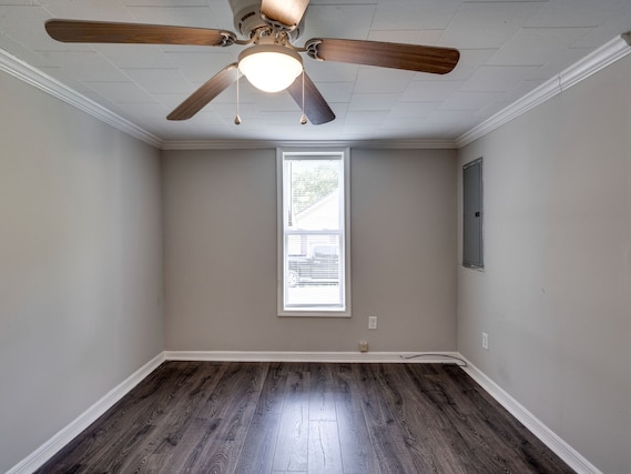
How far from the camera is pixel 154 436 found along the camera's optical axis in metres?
2.23

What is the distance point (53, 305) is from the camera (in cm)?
205

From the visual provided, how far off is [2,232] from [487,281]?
3364 millimetres

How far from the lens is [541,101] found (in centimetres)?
222

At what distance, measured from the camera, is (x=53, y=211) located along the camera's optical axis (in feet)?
6.74

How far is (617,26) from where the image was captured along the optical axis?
60.3 inches

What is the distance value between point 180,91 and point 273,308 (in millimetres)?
2207

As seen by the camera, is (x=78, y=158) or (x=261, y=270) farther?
(x=261, y=270)

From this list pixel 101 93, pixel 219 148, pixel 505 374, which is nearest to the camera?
pixel 101 93

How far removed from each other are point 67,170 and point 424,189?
3.08m

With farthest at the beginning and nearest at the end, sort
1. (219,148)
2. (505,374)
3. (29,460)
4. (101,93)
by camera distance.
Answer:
(219,148)
(505,374)
(101,93)
(29,460)

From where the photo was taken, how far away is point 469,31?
1.56 m

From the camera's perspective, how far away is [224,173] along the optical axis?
3508mm

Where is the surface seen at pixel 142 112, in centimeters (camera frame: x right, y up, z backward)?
(-134, 96, -257)

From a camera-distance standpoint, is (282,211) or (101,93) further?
(282,211)

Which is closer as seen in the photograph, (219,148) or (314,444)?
(314,444)

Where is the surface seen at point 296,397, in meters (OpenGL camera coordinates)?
(-0.16, -1.32, -2.75)

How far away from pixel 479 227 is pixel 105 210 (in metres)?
3.14

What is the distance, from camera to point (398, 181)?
139 inches

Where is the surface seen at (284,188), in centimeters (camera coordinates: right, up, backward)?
(-33, 52, -354)

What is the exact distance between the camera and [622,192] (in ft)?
5.46

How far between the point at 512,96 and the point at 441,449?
237 centimetres

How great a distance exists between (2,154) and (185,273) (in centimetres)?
198
